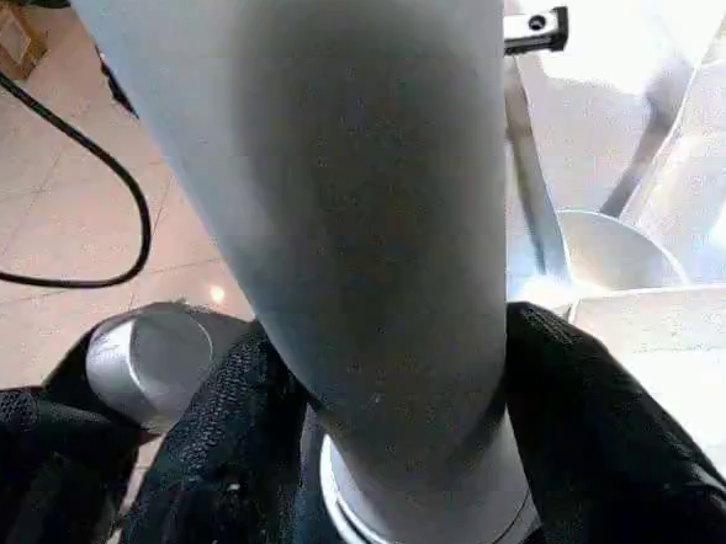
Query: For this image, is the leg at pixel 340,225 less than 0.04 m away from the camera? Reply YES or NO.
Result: NO.
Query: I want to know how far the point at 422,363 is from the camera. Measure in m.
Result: Maybe 0.071 m.
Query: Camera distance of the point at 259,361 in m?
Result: 0.081 m.
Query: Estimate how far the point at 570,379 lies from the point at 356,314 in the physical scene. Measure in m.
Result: About 0.037 m.
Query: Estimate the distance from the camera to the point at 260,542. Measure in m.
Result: It's about 0.068 m away.
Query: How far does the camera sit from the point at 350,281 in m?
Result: That's 0.060 m.
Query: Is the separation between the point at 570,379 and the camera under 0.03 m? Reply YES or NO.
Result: NO.
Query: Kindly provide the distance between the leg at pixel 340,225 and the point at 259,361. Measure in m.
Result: Approximately 0.036 m.
